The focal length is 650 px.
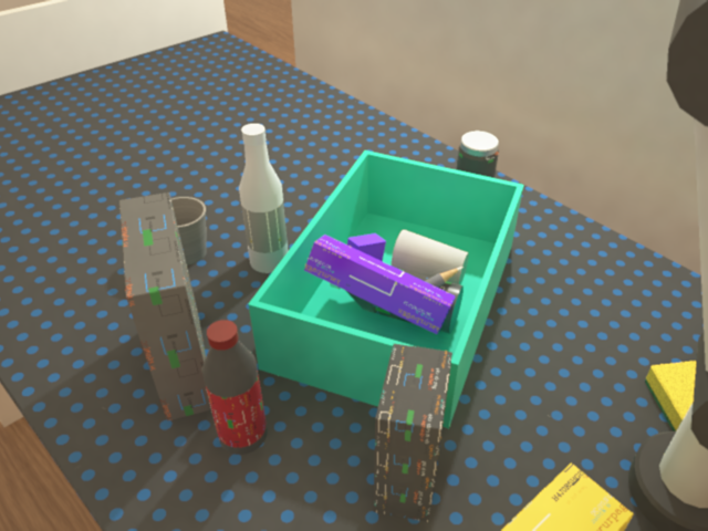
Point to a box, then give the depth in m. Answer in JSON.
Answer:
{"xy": [409, 430], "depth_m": 0.595}

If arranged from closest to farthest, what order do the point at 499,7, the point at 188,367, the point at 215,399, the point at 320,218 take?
the point at 215,399 → the point at 188,367 → the point at 320,218 → the point at 499,7

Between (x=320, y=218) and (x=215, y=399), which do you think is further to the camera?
(x=320, y=218)

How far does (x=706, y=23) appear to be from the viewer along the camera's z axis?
381 millimetres

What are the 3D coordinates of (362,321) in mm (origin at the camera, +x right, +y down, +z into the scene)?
(12, 79, 921)

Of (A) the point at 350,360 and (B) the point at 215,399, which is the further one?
(A) the point at 350,360

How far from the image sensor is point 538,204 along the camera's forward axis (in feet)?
3.734

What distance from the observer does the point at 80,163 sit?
1242 mm

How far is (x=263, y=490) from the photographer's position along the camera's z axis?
0.730 meters

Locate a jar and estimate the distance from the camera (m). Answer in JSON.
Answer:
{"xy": [478, 154], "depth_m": 1.103}

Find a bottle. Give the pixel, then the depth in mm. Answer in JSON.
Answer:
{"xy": [233, 391], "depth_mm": 689}

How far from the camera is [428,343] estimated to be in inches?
34.94

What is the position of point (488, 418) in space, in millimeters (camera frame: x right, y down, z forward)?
(167, 191, 796)

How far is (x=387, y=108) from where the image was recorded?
1.752m

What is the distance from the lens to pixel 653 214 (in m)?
1.280

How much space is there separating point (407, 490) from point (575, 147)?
3.073 ft

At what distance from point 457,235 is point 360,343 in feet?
1.265

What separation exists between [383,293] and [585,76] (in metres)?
0.737

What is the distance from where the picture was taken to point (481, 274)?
3.257 ft

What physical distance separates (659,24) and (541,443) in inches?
30.85
